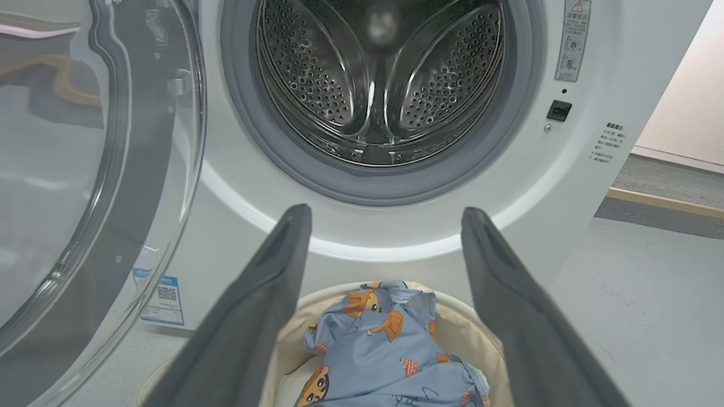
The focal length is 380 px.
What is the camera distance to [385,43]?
2.206ft

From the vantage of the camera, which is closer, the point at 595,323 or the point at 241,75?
the point at 241,75

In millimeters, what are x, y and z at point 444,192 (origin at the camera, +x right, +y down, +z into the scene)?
(106, -14, 477)

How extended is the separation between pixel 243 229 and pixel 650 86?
0.50 meters

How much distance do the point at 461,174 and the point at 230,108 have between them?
0.28m

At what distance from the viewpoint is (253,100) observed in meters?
0.42

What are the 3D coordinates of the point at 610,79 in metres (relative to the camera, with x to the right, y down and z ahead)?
(0.256, -0.128, 0.357)

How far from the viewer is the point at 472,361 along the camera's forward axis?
516 millimetres

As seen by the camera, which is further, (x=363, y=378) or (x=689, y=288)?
(x=689, y=288)

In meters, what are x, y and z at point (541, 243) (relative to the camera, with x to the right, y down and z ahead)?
(0.240, 0.055, 0.492)

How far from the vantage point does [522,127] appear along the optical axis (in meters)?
0.41

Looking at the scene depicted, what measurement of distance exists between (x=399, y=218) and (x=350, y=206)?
6.7 centimetres

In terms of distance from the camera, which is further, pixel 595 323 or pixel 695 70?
pixel 695 70

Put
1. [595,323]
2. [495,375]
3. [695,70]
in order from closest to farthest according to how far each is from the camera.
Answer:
[495,375], [595,323], [695,70]

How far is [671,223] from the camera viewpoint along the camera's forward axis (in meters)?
1.13

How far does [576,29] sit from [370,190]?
297 mm

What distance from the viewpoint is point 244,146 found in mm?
454

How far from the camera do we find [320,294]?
1.649 feet

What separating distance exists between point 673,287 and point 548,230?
28.22 inches

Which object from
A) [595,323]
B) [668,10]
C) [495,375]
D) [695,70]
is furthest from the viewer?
[695,70]

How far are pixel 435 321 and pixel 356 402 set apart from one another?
182 mm

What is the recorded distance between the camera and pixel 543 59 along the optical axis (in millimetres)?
366

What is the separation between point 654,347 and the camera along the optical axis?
74.7 centimetres
